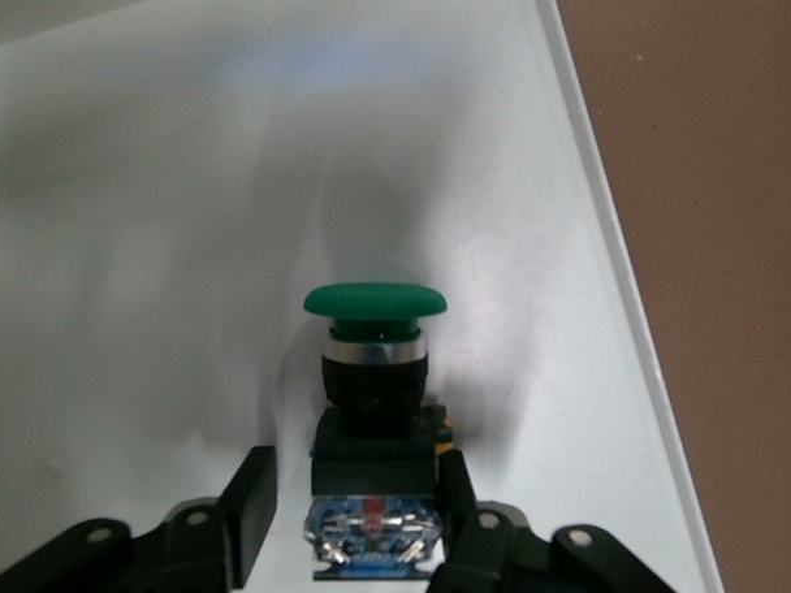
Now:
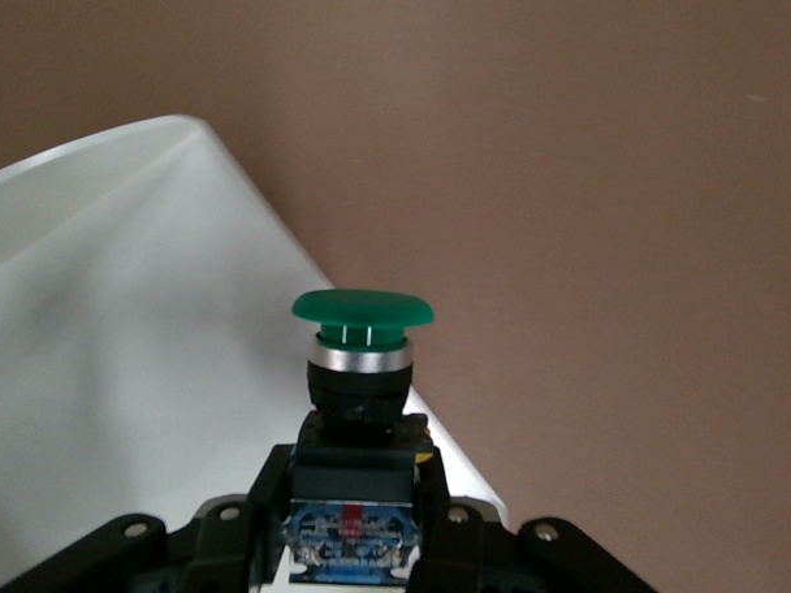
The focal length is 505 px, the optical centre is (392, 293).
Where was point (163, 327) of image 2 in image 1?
[333, 197]
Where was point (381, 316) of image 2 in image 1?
moved
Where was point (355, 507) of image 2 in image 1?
moved
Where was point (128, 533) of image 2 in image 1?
on the gripper
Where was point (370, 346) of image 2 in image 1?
moved
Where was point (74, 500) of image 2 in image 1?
[131, 399]
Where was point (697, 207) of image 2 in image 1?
out of view
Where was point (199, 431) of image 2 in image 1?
hidden
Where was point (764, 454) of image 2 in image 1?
out of view
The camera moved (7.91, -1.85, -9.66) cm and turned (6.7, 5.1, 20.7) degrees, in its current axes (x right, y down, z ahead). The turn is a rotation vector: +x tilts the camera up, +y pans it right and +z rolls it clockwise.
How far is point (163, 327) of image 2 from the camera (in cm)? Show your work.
Match in image 1: (333, 197)
Lens distortion: small
Corrected for the turn = (333, 197) rotated by (-6.7, -5.1, -20.7) degrees = (269, 290)
Shift in x = 269 - 163 = 106 px
Pixels from centre = 269 - 392 = -123 px
Depth = (focal length * move right - pixels from centre * move ahead) / shift = (505 * 7.91 - (-123) * (-9.66)) / 106 = (3994.55 - 1188.18) / 106 = 2806.37 / 106 = 26.5 cm
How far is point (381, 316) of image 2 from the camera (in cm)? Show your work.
Match in image 1: it moved, so can't triangulate
Depth by eye ~ 14.6 cm
